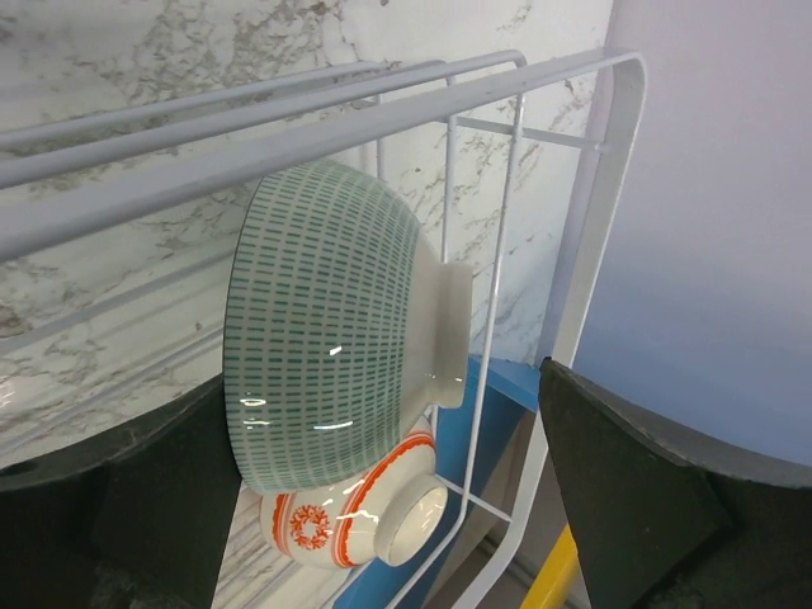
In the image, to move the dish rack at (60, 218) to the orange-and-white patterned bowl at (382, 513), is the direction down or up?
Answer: Down
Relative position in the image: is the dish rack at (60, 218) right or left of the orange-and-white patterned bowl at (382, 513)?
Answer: Left
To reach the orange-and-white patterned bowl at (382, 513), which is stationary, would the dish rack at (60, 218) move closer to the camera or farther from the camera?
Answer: Farther
